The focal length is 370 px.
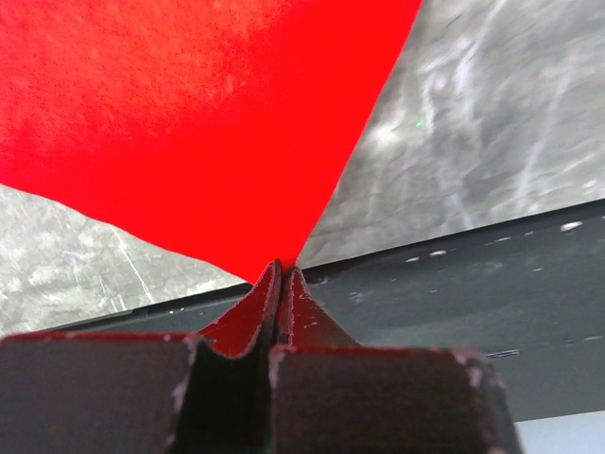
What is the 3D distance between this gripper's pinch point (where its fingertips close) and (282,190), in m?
0.033

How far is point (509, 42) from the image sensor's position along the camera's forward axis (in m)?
0.121

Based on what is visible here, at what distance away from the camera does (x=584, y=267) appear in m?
0.155

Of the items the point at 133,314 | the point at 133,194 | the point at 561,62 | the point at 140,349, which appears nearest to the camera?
the point at 140,349

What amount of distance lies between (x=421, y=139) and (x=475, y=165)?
2.4 centimetres

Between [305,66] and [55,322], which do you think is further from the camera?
[55,322]

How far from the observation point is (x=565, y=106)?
0.421 feet

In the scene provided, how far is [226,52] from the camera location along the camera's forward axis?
12.6 cm

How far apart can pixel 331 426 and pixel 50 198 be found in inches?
6.89

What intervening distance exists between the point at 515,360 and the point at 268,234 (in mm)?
136

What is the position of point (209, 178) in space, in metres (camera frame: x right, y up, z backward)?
(-0.037, 0.021, -0.149)

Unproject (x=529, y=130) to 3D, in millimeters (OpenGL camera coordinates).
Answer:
(83, 36, -133)

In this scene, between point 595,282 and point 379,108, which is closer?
point 379,108

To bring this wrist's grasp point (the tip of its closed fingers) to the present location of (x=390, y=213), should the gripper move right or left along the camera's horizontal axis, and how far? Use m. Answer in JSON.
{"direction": "right", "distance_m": 0.043}

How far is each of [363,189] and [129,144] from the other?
0.095m

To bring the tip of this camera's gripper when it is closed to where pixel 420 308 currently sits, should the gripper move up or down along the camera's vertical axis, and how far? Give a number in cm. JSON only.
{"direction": "down", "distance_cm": 1.9}

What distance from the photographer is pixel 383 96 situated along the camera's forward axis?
132 mm

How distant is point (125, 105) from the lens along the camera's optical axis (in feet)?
0.451

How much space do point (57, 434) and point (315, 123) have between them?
4.83 inches

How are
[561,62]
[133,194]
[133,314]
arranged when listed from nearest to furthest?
[561,62]
[133,194]
[133,314]

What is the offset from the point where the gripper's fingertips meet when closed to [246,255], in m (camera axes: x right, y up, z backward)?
(-0.019, 0.006, -0.017)

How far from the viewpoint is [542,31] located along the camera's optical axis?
0.388 feet

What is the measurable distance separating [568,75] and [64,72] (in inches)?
6.97

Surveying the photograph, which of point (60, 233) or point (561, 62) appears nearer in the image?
point (561, 62)

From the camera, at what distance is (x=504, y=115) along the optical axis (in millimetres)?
131

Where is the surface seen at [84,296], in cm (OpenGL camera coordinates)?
(-11.2, -3.5, -19.0)

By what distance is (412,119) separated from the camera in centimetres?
13.5
